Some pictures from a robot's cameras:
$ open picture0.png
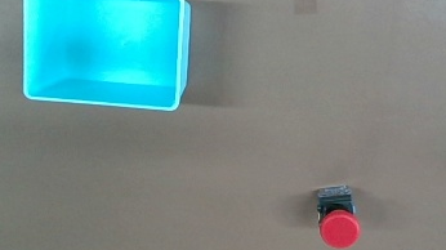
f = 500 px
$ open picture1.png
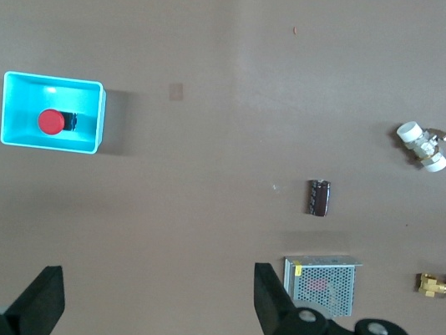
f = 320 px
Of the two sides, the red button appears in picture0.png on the right.
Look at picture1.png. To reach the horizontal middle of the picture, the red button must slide right.
